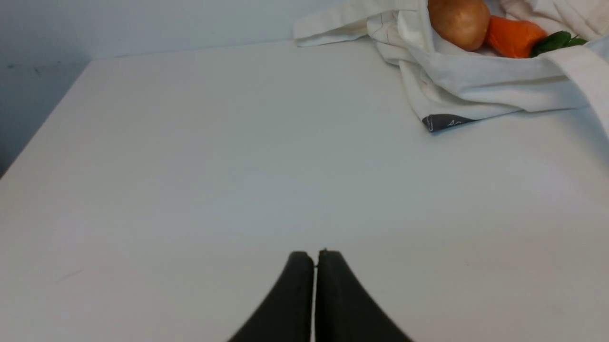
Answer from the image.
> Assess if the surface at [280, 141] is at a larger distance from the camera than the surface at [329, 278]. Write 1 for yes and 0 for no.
1
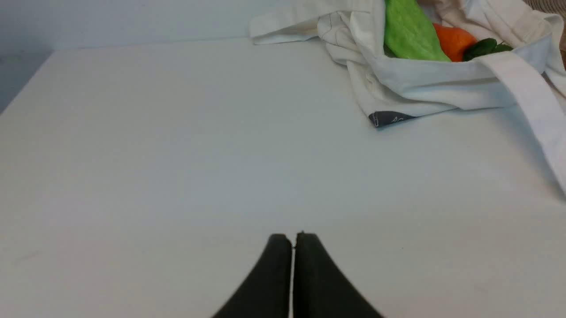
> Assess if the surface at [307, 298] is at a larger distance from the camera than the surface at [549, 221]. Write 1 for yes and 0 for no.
0
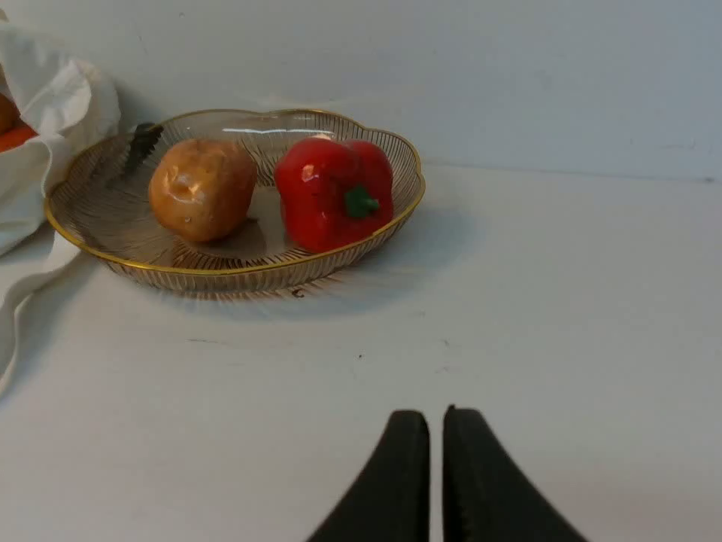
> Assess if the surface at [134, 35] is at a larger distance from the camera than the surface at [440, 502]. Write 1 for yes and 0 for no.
1
